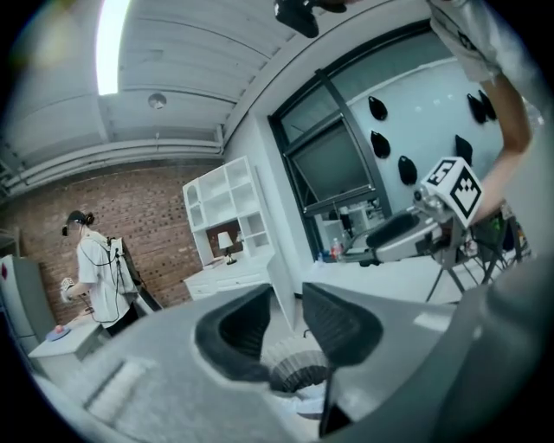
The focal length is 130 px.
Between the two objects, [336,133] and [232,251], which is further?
[232,251]

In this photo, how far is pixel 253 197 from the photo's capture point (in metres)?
1.563

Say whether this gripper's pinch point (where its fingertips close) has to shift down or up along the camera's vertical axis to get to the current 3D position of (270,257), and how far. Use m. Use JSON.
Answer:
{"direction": "down", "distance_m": 0.308}

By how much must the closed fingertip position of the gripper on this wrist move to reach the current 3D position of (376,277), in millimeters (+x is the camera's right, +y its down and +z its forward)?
(786, 437, 815)

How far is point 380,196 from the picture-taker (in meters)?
0.958

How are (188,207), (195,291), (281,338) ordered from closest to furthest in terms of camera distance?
(281,338) → (195,291) → (188,207)

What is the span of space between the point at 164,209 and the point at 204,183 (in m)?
0.711

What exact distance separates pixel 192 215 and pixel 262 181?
995 mm

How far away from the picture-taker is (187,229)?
64.19 inches

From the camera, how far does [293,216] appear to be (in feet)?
4.964

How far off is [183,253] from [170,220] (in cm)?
49.4

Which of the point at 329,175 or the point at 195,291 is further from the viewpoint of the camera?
the point at 329,175

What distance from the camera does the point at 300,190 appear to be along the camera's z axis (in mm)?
1597

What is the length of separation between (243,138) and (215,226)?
1301 millimetres

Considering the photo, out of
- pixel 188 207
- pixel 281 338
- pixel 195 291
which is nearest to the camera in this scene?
pixel 281 338

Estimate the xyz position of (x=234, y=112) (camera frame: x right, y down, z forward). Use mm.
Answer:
(-707, -1582, 1548)

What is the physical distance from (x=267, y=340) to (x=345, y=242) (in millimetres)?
1361

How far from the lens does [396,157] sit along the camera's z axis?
0.862m

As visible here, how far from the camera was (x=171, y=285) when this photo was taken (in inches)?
52.16

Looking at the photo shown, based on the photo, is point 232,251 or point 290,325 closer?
point 290,325

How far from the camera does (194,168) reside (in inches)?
71.97

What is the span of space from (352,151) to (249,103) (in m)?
1.435

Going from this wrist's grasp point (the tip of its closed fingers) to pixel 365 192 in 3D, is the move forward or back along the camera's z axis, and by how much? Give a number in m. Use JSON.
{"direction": "forward", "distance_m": 0.949}

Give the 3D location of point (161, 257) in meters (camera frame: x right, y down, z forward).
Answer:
(-1.575, 0.494, 1.323)

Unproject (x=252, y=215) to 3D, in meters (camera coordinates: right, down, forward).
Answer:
(-0.375, -0.047, 1.616)

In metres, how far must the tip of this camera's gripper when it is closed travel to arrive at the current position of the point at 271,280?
1.012

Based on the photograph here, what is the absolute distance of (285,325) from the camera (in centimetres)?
112.8
